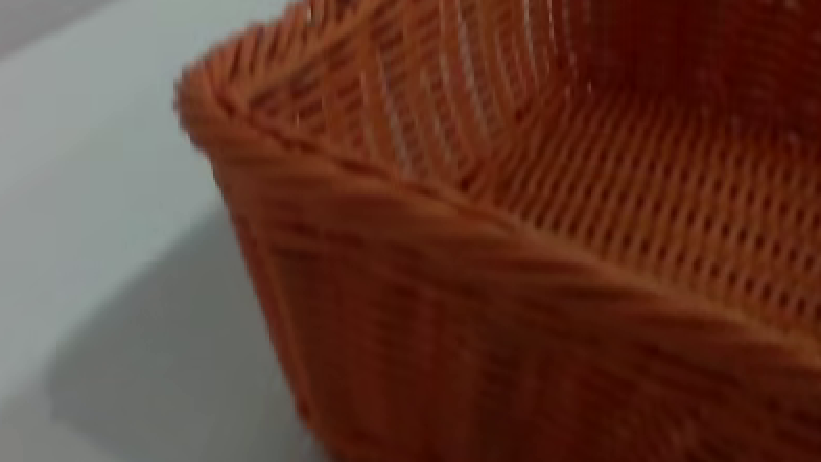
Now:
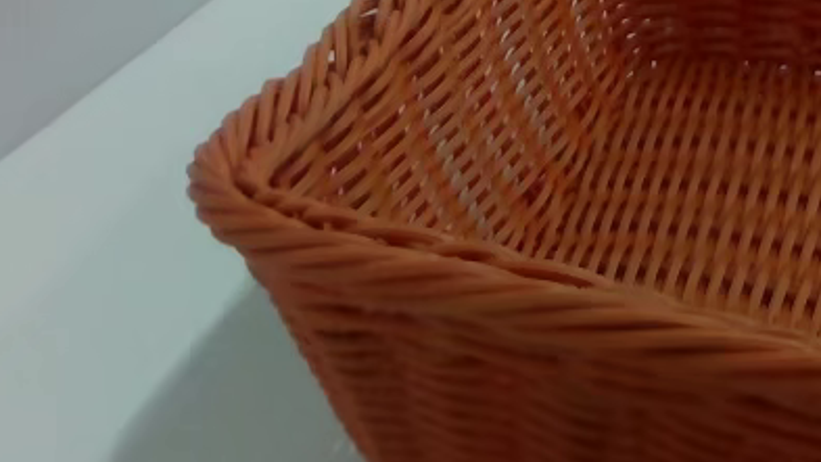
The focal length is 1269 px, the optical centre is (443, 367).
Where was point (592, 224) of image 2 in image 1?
[519, 215]
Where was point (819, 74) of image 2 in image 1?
[735, 118]
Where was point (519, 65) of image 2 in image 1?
[470, 61]
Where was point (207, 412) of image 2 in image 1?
[144, 335]
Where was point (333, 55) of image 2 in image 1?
[310, 13]
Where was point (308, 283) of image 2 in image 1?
[274, 199]
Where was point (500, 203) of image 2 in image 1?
[442, 185]
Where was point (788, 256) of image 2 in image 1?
[690, 268]
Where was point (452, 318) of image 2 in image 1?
[399, 244]
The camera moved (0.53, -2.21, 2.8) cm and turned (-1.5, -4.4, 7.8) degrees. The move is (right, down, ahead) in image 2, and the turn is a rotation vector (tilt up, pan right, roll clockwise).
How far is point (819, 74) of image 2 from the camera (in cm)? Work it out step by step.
Same point in image 1: (735, 118)
Lens distortion: small
Without the rotation = (735, 118) rotated by (1.5, 4.4, -7.8) degrees = (801, 33)
Disparity in y = 33 − 74 = -41 px
Pixels from centre = 33 − 367 = -334 px
Depth = (focal length × move down − pixels from centre × move ahead) / disparity = (1269 × (-2.21) − (-334) × 2.8) / (-41) = (-2804.49 − (-935.2)) / (-41) = -1869.29 / (-41) = 45.6 cm
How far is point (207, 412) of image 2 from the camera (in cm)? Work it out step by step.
Same point in image 1: (144, 335)
Lens distortion: small
Without the rotation = (144, 335) rotated by (1.5, 4.4, -7.8) degrees = (241, 336)
Disparity in y = 336 − 412 = -76 px
Pixels from centre = 336 − 367 = -31 px
Depth = (focal length × move down − pixels from centre × move ahead) / disparity = (1269 × (-2.21) − (-31) × 2.8) / (-76) = (-2804.49 − (-86.8)) / (-76) = -2717.69 / (-76) = 35.8 cm
